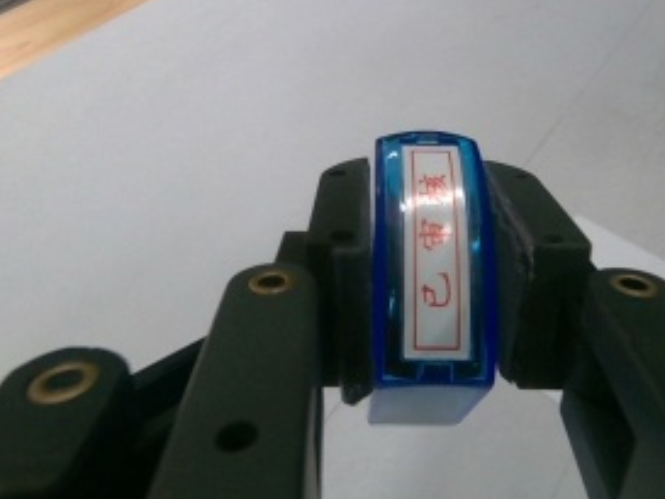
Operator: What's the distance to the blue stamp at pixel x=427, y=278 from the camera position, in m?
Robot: 0.088 m.
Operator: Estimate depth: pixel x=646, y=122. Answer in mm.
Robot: 322 mm.
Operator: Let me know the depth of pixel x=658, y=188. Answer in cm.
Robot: 29.1 cm.
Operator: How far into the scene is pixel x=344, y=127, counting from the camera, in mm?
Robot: 325 mm.
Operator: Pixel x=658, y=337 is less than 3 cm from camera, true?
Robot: No.
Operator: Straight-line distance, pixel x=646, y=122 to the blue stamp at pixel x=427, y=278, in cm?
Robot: 31.3 cm.
